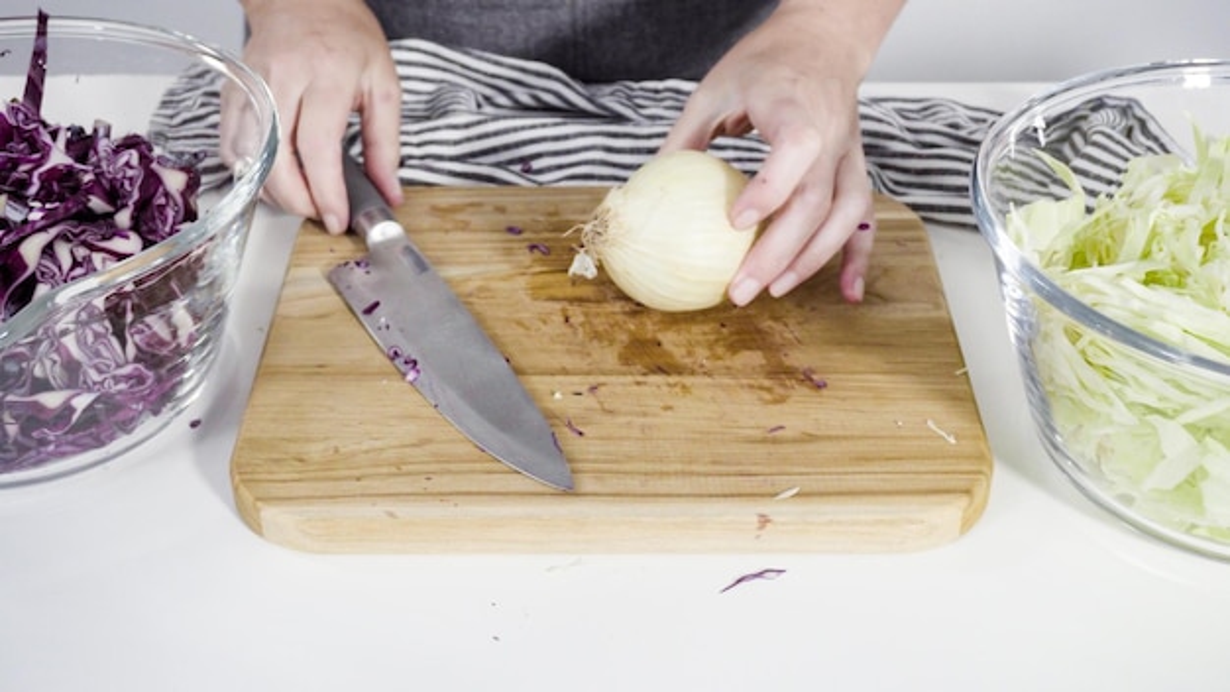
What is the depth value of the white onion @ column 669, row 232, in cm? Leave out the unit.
119.4
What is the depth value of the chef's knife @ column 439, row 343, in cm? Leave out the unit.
119.9
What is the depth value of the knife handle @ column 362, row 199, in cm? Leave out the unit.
129.0
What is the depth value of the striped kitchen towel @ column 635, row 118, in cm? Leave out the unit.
144.0
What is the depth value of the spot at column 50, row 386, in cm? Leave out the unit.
109.5
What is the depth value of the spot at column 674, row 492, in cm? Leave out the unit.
111.8
